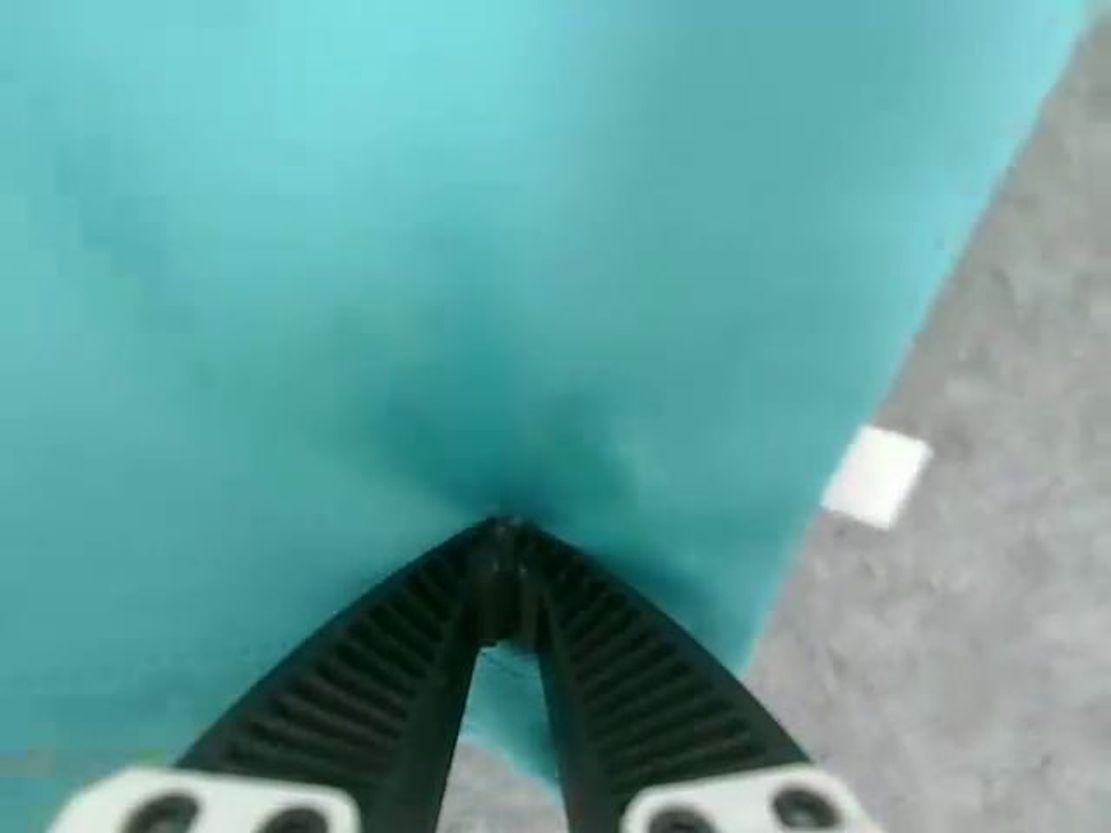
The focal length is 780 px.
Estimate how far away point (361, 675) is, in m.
0.094
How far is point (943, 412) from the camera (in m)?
0.163
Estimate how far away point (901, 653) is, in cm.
17.5
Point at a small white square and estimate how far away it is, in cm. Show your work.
Location: (877, 474)
Opposite edges: (853, 519), (899, 434)
Apparent size = √((899 − 853)² + (519 − 434)²) = 97 px
Physical size ≈ 2.0 cm
Distance = focal length × physical size ÷ apparent size = 780 × 2.0 ÷ 97 = 16.1 cm
